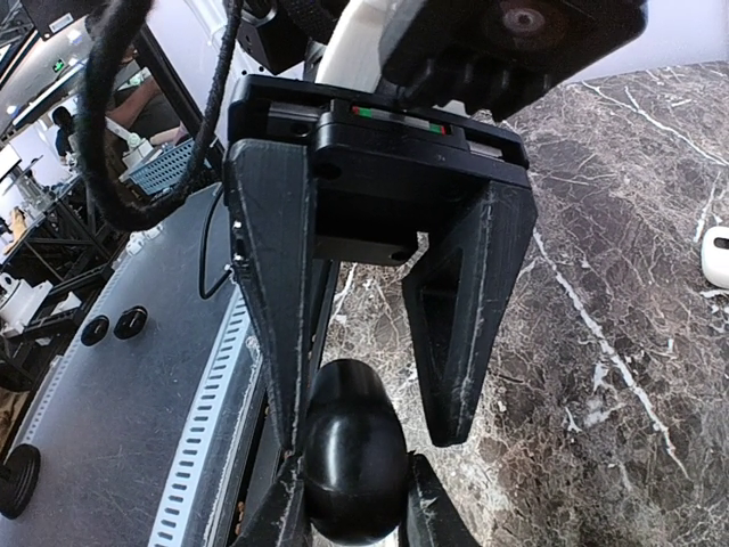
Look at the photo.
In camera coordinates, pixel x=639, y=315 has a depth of 216 millimeters.
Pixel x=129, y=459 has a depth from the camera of 304 millimeters.
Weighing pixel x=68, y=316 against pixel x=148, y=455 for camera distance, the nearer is pixel x=148, y=455.
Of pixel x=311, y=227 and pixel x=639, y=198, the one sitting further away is pixel x=639, y=198.
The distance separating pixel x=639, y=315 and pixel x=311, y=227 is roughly 242 millimeters.
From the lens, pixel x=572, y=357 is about 222 millimeters away.
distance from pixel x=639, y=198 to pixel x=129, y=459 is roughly 533 millimeters
